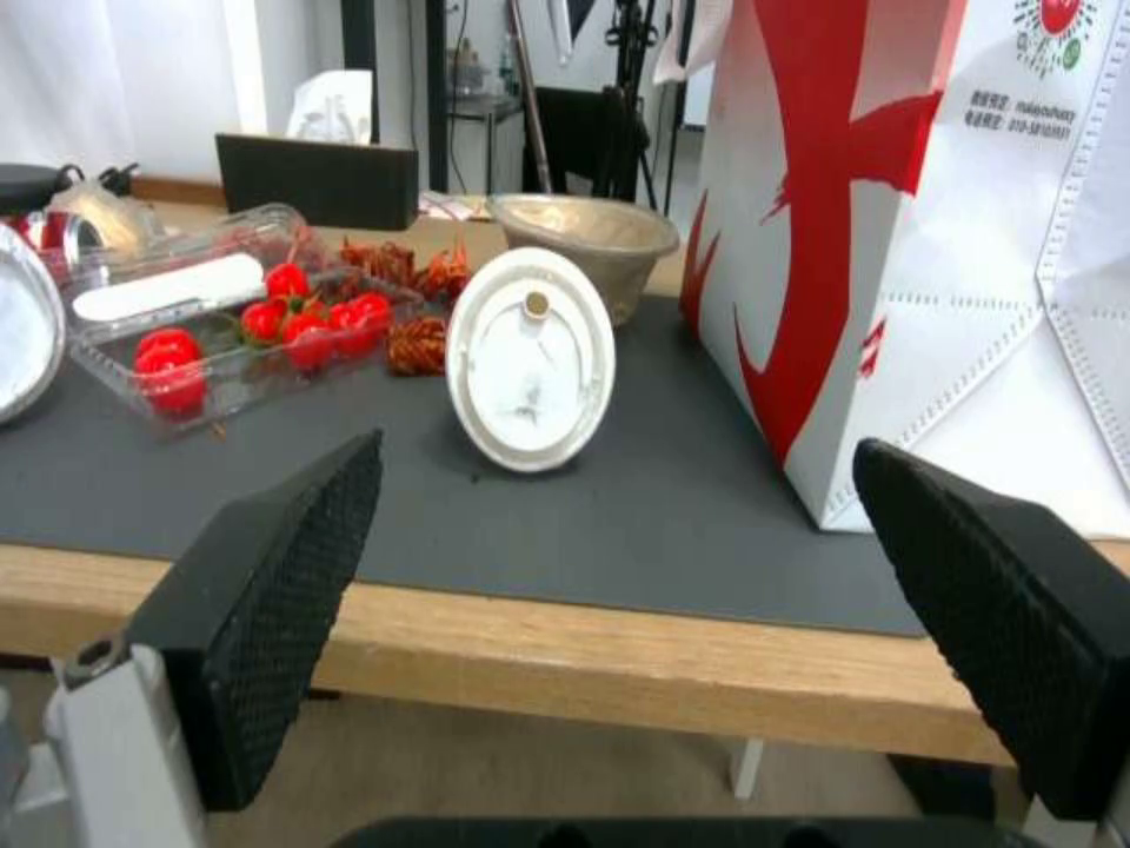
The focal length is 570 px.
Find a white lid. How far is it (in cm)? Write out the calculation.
Location: (531, 358)
Endpoints: (445, 360), (616, 360)
Size in pixels = 616 − 445 = 171 px
Physical size ≈ 9.1 cm
Distance = focal length × physical size ÷ size in pixels = 570 × 9.1 ÷ 171 = 30.3 cm
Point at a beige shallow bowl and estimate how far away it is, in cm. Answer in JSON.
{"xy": [585, 246], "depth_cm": 43.5}
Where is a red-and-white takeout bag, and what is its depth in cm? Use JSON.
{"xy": [931, 234], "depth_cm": 25.0}
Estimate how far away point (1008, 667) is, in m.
0.081
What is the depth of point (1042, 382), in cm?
28.0
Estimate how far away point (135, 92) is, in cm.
75.3
